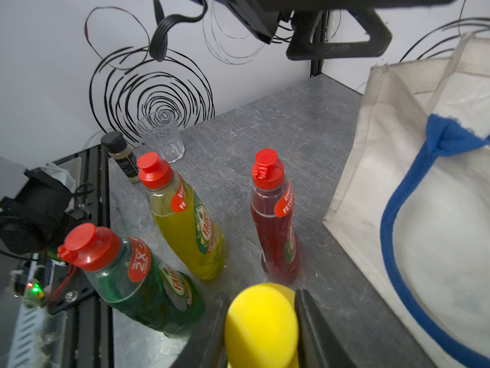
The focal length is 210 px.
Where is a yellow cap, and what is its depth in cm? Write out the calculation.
Pixel: (260, 322)
Edges: (224, 325), (297, 325)
Size in pixels = 297 - 224 = 73 px
Physical size: about 2.7 cm
Distance = focal length * physical size / size in pixels = 210 * 2.7 / 73 = 7.8 cm
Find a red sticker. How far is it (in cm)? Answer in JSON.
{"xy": [140, 263], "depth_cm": 18.0}
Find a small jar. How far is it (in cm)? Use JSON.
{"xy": [113, 141], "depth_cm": 40.3}
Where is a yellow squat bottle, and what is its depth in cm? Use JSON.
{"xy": [193, 234], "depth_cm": 24.8}
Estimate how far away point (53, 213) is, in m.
0.29
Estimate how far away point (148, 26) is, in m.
0.48
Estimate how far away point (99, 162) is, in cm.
53.4
